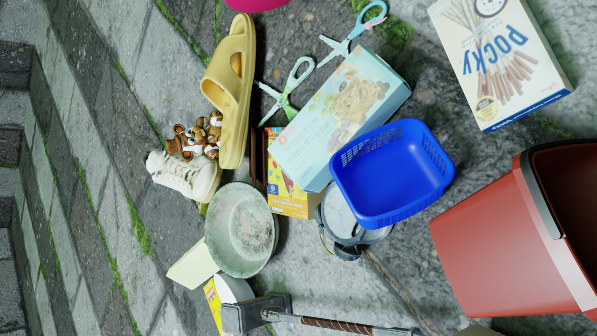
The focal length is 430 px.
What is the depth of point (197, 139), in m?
0.752
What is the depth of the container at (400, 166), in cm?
46.5
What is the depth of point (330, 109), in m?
0.490
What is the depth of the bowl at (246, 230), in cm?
70.8
